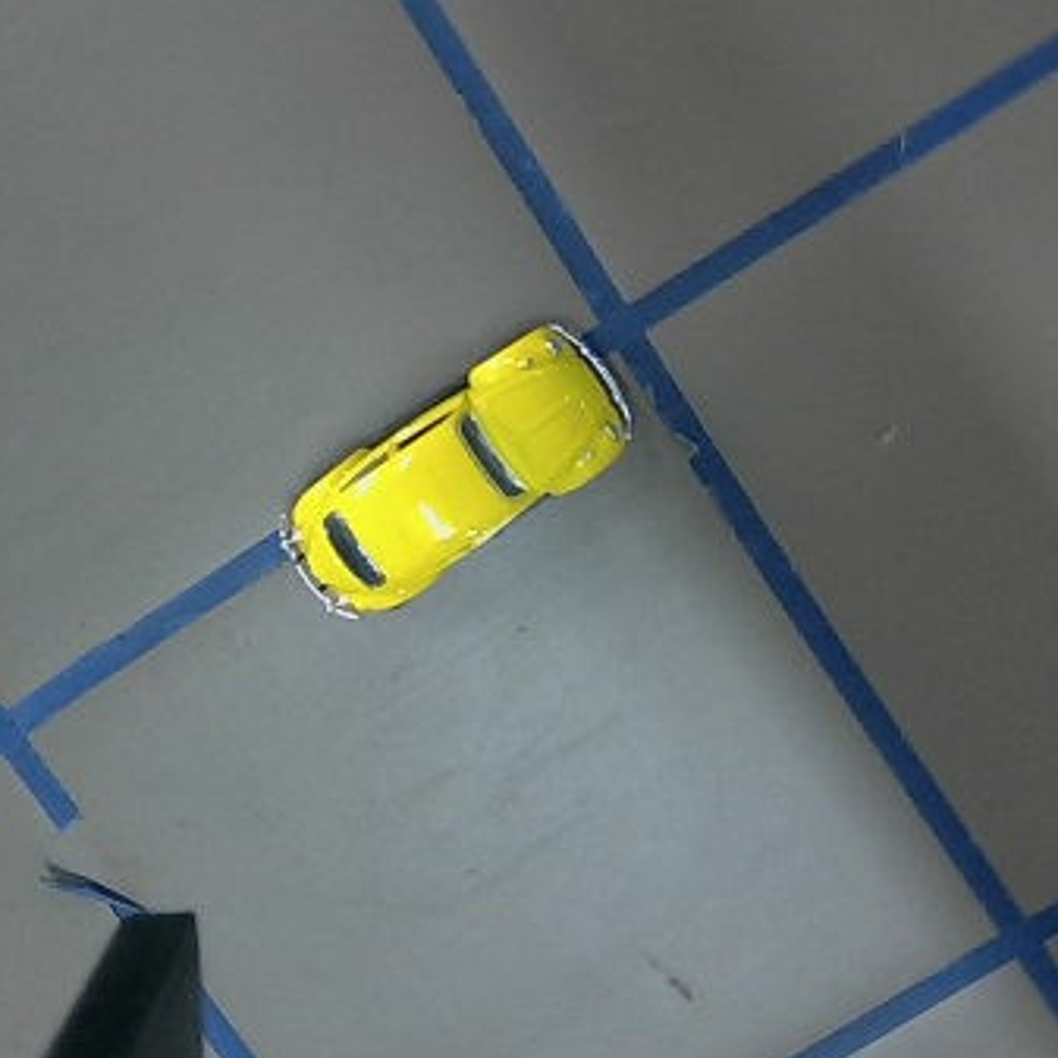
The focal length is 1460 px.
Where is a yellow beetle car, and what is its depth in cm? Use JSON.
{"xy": [535, 422], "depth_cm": 42.8}
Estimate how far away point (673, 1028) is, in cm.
48.3
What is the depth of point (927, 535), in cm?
45.8
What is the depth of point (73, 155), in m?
0.454
